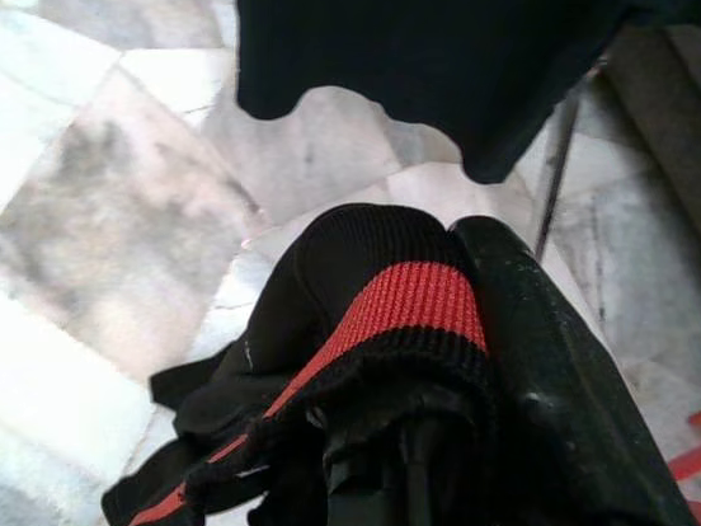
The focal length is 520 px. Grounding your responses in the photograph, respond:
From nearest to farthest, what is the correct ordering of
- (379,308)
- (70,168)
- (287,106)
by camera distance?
(379,308)
(287,106)
(70,168)

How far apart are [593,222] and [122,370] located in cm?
76.4

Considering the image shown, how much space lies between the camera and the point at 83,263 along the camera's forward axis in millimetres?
701

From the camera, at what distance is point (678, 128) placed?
2.537 ft

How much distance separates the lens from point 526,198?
85.8cm

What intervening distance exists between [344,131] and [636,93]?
483mm

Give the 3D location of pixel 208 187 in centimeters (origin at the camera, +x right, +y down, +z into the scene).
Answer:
(-20.9, -11.2, 76.9)

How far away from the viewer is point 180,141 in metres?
0.789

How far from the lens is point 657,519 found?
5.5 cm

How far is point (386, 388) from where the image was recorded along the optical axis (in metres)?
0.077

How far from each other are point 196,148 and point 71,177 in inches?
6.99

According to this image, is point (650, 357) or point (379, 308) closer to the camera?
point (379, 308)

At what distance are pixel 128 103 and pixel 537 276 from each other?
0.853 meters

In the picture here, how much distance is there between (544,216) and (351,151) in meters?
0.316

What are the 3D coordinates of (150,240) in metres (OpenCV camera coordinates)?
(-0.279, -0.031, 0.727)

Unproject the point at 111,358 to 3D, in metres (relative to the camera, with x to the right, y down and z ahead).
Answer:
(-0.304, 0.122, 0.665)

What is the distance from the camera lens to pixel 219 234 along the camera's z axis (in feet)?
2.450

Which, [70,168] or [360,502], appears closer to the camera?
[360,502]

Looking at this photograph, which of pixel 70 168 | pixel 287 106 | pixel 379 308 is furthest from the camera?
pixel 70 168

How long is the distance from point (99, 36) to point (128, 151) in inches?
8.80

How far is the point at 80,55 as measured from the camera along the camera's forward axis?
2.674 feet

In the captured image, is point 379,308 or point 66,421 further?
point 66,421

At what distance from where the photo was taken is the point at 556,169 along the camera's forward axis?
0.659 meters
